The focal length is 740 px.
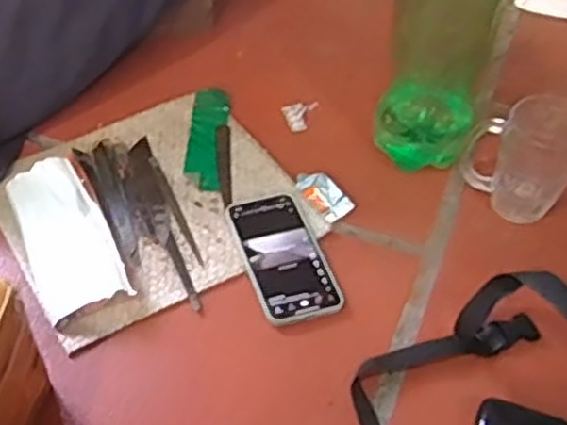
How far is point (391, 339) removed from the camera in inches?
29.12

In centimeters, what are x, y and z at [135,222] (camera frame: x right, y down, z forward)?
(-16.3, 1.2, 80.6)

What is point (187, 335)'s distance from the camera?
0.714m

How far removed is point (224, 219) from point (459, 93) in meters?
0.310

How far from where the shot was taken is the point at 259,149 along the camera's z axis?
0.896 meters

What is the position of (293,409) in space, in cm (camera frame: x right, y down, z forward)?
(0.9, 17.9, 66.8)

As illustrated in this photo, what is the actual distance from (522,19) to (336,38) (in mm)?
270

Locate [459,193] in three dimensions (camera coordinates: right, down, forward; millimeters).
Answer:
(195, -19, 869)

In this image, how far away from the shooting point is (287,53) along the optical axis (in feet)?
3.397

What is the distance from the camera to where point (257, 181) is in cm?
86.0

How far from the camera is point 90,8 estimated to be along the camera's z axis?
2.777 ft

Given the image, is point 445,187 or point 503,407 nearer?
point 503,407

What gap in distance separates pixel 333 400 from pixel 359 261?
173 millimetres

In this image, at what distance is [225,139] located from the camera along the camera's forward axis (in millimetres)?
916

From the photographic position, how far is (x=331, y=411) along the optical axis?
664 mm

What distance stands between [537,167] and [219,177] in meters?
0.339

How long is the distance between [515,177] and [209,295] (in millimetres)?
345

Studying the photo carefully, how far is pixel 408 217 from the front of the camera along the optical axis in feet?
2.771

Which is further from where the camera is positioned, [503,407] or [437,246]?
[437,246]

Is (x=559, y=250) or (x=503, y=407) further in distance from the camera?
(x=559, y=250)

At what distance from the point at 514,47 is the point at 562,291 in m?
0.511
